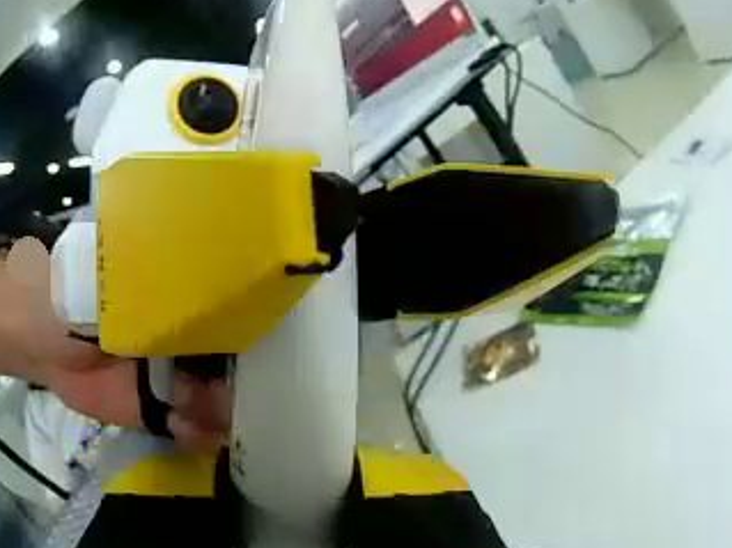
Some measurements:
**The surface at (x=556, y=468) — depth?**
24.0 cm

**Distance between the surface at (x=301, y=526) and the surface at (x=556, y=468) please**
19.9 cm

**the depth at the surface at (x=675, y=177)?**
39.1 cm

